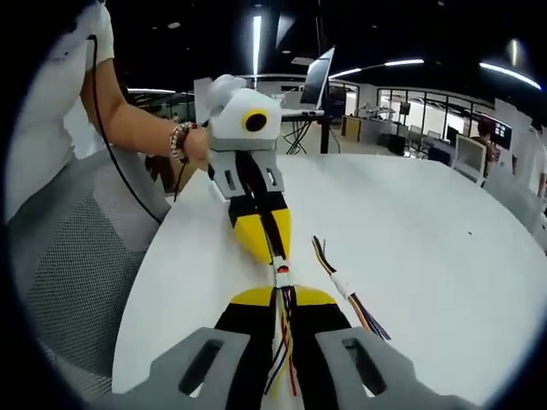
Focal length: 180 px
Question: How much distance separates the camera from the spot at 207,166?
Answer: around 21.6 centimeters

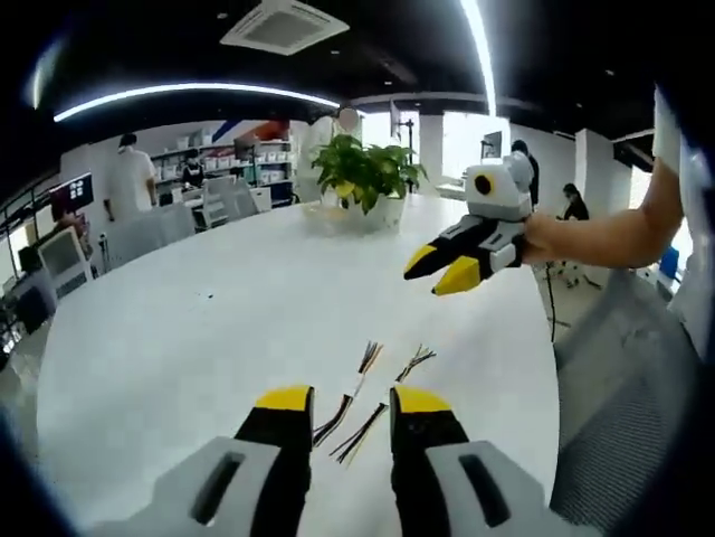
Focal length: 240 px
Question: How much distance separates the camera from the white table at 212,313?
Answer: around 35.6 centimeters

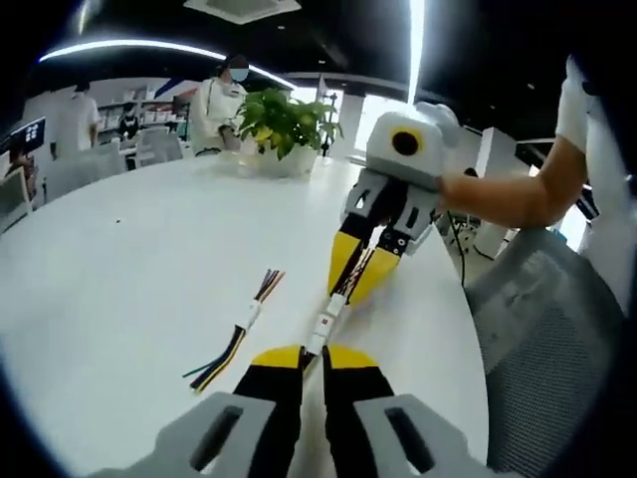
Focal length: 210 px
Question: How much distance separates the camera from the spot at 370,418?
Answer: around 4.4 centimeters

